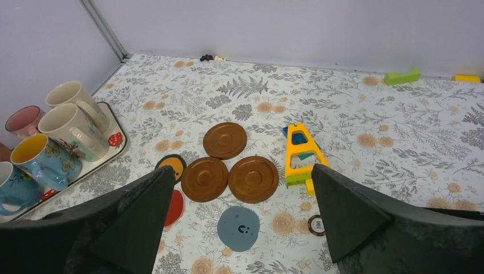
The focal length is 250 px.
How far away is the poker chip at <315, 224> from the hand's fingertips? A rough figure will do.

Around 36 cm to the poker chip at <315, 224>.

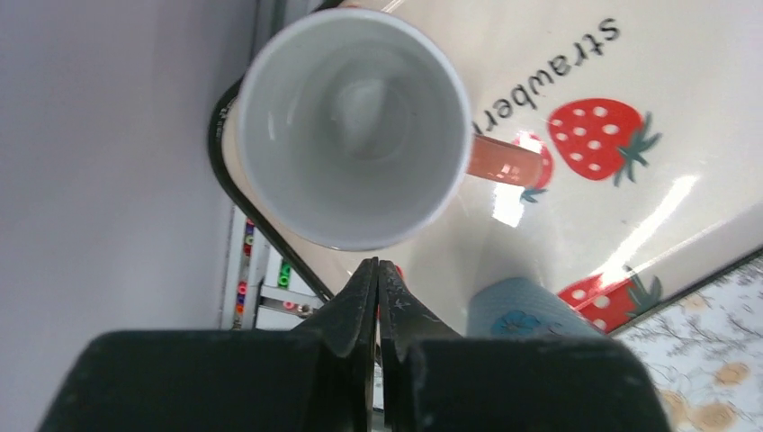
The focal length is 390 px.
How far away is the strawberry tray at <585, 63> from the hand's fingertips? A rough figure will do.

Around 17 cm to the strawberry tray at <585, 63>.

